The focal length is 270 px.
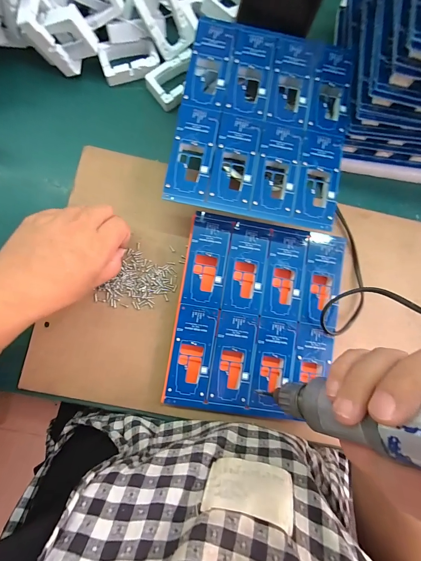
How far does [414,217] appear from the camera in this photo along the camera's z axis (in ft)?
1.06

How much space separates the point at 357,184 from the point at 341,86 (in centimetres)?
10.5

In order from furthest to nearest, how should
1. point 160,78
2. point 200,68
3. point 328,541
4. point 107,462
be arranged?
point 160,78 > point 200,68 > point 107,462 > point 328,541

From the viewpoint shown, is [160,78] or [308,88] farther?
[160,78]

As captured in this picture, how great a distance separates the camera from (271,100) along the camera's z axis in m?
0.27

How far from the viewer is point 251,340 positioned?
27.4 cm

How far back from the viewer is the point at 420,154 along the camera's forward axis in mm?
303

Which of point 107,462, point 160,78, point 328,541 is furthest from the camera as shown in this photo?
point 160,78

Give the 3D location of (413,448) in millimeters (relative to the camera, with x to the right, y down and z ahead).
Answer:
(97, 80, 131)

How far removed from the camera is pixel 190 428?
26.4 centimetres

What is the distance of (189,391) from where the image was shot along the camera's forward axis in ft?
0.87

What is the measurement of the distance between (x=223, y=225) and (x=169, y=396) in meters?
0.18

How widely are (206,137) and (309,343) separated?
226mm

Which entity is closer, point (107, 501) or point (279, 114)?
point (107, 501)

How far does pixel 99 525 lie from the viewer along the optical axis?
15.9cm

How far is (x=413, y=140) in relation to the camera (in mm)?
285

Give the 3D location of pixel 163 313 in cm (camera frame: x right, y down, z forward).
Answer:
(-5.0, 3.5, 28.9)

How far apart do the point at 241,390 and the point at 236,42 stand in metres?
0.34

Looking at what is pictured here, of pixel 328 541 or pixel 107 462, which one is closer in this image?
pixel 328 541

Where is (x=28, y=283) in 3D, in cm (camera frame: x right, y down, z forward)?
(-13.8, 0.2, 20.7)

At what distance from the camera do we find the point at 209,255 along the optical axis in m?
0.28

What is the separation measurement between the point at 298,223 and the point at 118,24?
0.28 metres

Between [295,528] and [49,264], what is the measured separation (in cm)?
24.8
